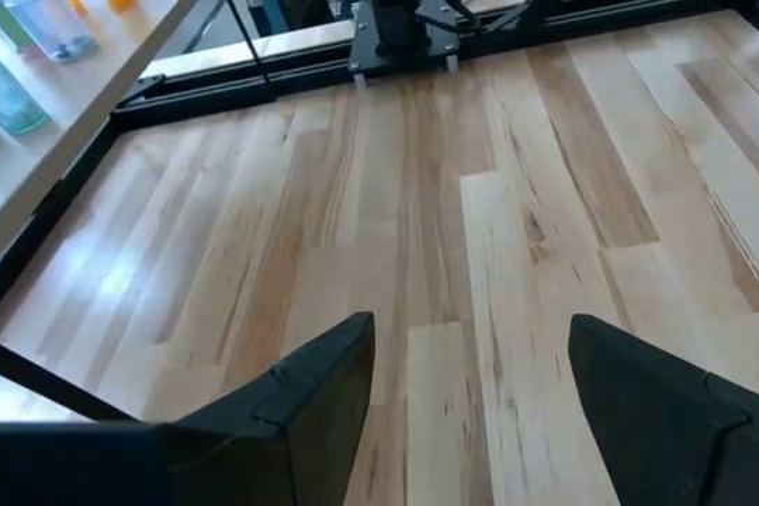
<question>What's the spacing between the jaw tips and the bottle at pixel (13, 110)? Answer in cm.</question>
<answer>30.4</answer>
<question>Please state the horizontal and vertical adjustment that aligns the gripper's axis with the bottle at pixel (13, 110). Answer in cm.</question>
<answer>left 25.0, then up 4.6</answer>
